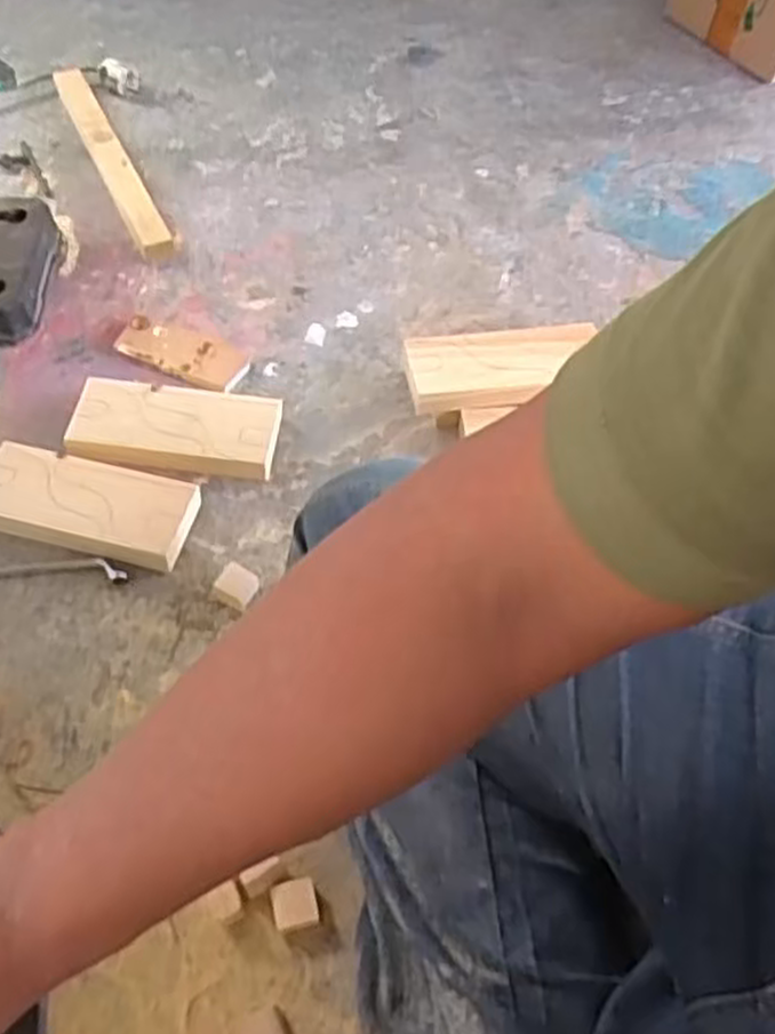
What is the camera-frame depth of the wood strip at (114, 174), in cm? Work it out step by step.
Edges: (58, 69), (162, 257)
Real size parallel to the image plane: about 25.1 cm
Apparent size = sqrt((162 - 58)^2 + (257 - 69)^2) = 215 px
Focal length: about 900 px
Depth = focal length * real size / apparent size = 900 * 25.1 / 215 = 105.1 cm
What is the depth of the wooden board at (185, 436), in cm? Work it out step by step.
Edges: (71, 416), (277, 442)
Real size parallel to the image plane: about 18.5 cm
Apparent size = sqrt((277 - 71)^2 + (442 - 416)^2) = 208 px
Depth = focal length * real size / apparent size = 900 * 18.5 / 208 = 80.0 cm
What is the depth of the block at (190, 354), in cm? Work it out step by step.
Edges: (120, 332), (244, 377)
Real size parallel to the image plane: about 12.8 cm
Apparent size = sqrt((244 - 120)^2 + (377 - 332)^2) = 132 px
Depth = focal length * real size / apparent size = 900 * 12.8 / 132 = 87.3 cm
